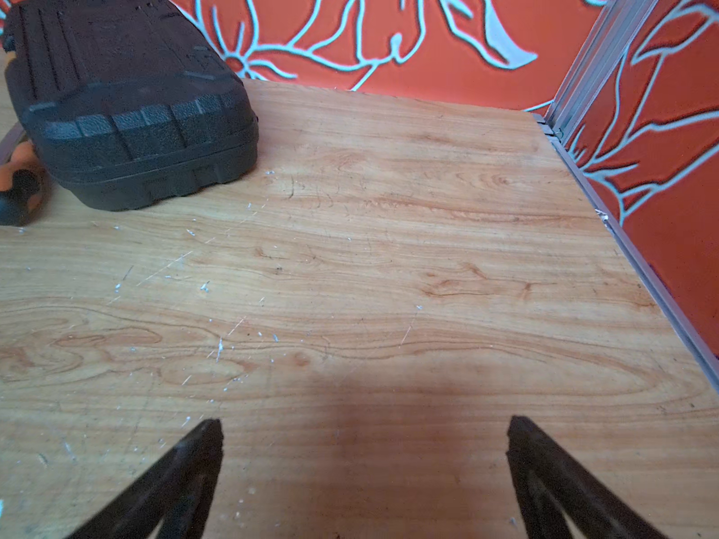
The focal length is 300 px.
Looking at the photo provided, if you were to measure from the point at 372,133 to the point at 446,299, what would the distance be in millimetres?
207

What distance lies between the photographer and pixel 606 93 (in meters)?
0.350

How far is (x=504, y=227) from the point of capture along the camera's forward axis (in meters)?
0.262

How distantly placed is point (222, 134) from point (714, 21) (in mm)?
416

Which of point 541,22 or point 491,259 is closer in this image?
point 491,259

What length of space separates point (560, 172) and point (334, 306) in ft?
0.963

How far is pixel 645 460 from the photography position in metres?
0.162

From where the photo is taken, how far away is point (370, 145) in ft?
1.037

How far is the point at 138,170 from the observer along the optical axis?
0.206 m

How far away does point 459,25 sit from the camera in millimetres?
362

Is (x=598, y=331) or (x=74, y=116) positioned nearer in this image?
(x=74, y=116)

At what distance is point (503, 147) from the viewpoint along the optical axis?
34.5 cm

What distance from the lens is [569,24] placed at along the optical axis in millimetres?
363

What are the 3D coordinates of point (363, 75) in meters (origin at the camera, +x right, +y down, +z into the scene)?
(0.005, -0.245, 0.402)

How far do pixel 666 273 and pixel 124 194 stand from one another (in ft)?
1.506

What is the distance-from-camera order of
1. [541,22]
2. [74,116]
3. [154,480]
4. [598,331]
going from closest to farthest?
[154,480] < [74,116] < [598,331] < [541,22]

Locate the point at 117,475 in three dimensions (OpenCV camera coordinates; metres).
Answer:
(-0.108, 0.086, 0.139)

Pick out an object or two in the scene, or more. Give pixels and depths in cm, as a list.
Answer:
- orange-and-black screwdriver [13, 191]: 20.3 cm
